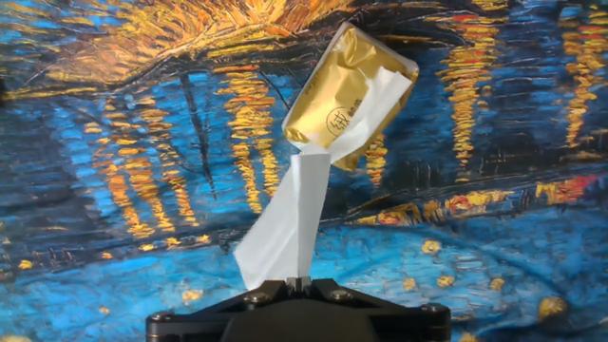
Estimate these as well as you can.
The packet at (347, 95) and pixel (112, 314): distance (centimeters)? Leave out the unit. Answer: 46.6
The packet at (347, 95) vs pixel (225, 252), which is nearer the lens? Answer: packet at (347, 95)
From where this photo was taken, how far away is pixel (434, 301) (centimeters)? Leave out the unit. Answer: 65.9
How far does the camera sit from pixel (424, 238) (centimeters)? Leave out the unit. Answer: 59.7
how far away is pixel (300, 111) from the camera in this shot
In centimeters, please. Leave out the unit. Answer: 44.8
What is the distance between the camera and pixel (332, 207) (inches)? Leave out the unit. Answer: 22.0
